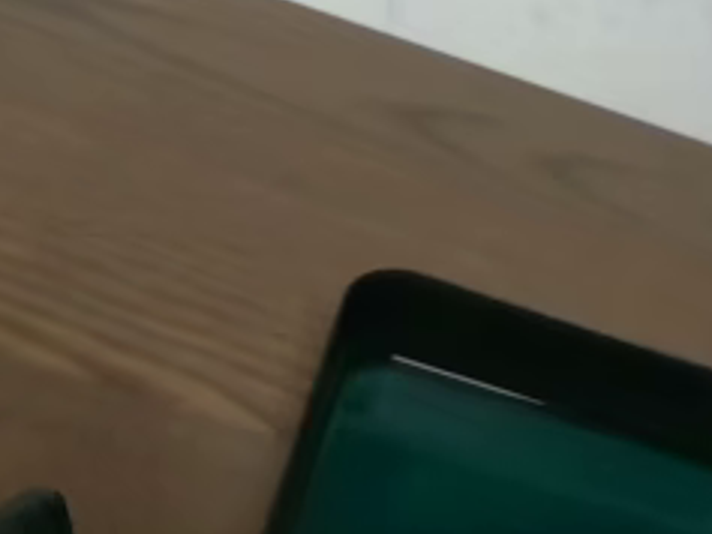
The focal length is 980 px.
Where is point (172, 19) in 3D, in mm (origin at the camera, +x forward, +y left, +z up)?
(548, 100, 138)

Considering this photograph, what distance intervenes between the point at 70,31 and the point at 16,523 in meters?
0.460

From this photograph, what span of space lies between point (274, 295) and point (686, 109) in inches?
13.21

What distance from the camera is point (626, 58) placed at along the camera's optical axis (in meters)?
0.585

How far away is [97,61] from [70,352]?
0.665 feet

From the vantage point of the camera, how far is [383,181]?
0.475 meters

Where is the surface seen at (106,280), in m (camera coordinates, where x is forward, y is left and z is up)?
(0.373, 0.091, -0.004)

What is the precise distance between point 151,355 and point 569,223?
23.1 centimetres

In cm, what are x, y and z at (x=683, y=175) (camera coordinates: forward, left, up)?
(56.0, -19.4, 5.4)

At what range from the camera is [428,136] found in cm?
52.1

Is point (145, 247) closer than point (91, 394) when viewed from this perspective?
No

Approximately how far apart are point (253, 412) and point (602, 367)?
12.6 cm

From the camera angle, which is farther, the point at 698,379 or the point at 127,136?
the point at 127,136

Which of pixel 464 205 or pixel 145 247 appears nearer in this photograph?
pixel 145 247

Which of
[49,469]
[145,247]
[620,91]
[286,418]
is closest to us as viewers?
[49,469]

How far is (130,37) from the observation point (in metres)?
0.521

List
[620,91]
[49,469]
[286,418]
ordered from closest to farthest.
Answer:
[49,469] → [286,418] → [620,91]

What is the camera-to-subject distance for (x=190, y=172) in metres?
0.439

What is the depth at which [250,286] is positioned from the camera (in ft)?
1.284

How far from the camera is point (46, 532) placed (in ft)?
0.310

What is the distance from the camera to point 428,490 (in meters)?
0.322

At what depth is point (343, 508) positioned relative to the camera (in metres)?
0.309

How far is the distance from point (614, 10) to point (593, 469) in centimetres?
32.7
